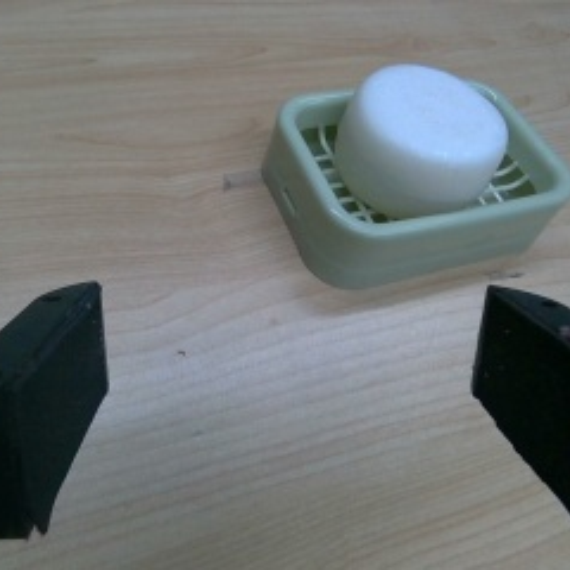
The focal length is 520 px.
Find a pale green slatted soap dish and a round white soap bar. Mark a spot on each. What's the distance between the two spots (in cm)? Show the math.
Pale green slatted soap dish: pixel (364, 250), depth ≈ 19.6 cm
Round white soap bar: pixel (423, 136), depth ≈ 19.6 cm
Difference across the image ≈ 4.9 cm
Depth difference = 19.6 - 19.6 = 0.0 cm
Straight-line distance = √(difference across the image² + depth difference²) = √(4.9² + 0.0²) = 4.9 cm
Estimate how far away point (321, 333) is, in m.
0.202
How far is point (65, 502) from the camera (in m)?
0.157
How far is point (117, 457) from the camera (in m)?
0.166
